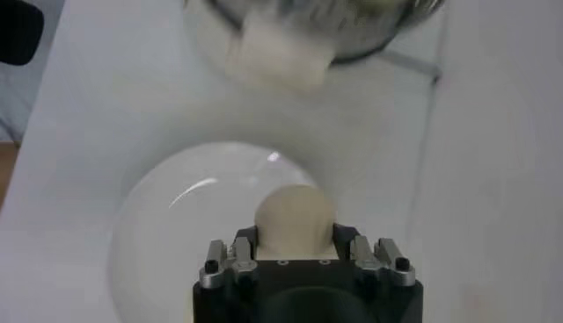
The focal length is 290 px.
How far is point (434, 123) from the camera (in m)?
0.537
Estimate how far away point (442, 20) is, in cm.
55.5
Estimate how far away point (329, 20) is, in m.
0.240
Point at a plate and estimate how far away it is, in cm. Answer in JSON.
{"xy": [192, 202], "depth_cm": 40.5}
